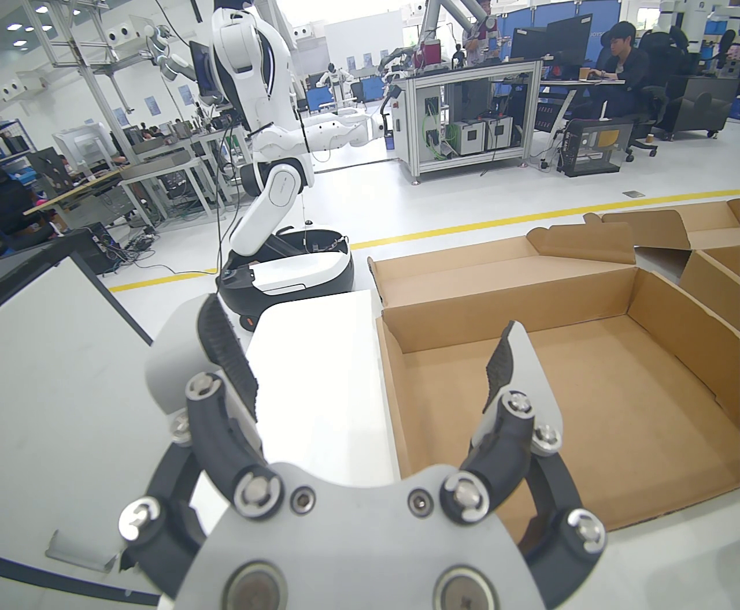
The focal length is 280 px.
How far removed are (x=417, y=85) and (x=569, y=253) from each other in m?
2.694

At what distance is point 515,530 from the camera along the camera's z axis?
0.196 meters

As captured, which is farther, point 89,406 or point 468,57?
point 468,57

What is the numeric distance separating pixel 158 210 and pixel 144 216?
303 millimetres

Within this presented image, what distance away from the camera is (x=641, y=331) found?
1.006ft

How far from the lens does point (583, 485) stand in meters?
0.209

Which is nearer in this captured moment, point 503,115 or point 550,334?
point 550,334

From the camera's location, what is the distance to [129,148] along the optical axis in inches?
121.38

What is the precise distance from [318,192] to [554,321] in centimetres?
322.3

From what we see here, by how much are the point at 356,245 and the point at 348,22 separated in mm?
4180

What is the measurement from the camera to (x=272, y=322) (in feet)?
1.457

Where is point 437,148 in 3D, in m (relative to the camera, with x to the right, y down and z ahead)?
(0.787, -1.635, 2.779)

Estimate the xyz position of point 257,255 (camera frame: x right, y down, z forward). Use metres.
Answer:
(-0.547, -0.282, 1.459)

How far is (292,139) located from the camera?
0.949 meters

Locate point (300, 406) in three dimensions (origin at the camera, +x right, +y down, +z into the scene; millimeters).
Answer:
(-70, 115, 321)

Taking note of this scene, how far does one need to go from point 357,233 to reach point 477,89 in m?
2.082

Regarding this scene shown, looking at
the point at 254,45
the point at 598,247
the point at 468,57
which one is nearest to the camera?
the point at 598,247

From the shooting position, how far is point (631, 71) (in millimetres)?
2026

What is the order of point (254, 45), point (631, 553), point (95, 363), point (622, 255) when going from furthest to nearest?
1. point (254, 45)
2. point (95, 363)
3. point (622, 255)
4. point (631, 553)

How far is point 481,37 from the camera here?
8.215 ft

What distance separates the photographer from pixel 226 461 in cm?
6.6

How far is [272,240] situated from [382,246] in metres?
0.874

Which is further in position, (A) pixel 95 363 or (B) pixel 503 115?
(B) pixel 503 115
